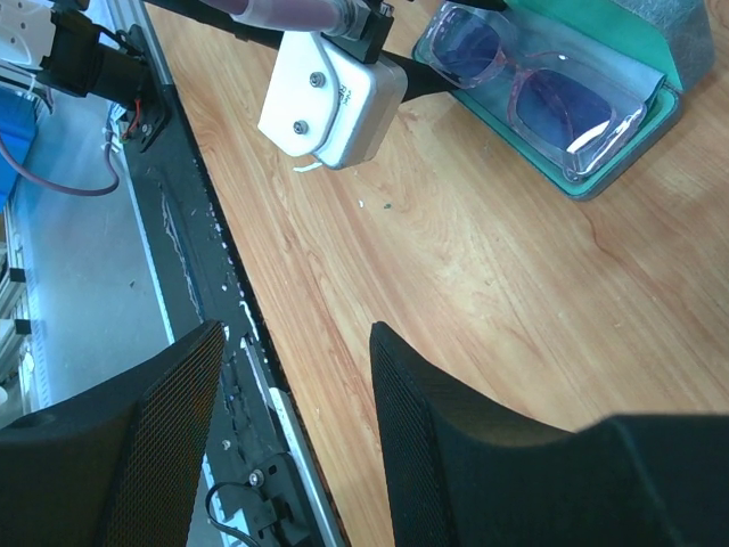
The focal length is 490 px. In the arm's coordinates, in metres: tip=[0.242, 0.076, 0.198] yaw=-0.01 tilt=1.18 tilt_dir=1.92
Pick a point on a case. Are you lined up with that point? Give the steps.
Case: at (657, 31)
Going straight down, the gripper lands at: (513, 346)
Error right in the image ≈ 0.093 m
Error up in the image ≈ 0.116 m
Image right, in the arm's axes = (cos(yaw), sin(yaw)) = (cos(-0.01), sin(-0.01)) = (1.000, -0.010)
Image up, in the arm's axes = (-sin(yaw), cos(yaw)) = (0.010, 1.000)
Move = error right · image right + error up · image up = 0.093 · (1.000, -0.010) + 0.116 · (0.010, 1.000) = (0.094, 0.115) m
Target = tip + move = (0.242, 0.076) + (0.094, 0.115) = (0.336, 0.191) m
Length of the move = √(0.094² + 0.115²) = 0.149 m
Lined up (within 0.02 m)? 0.149 ≥ 0.02, so no
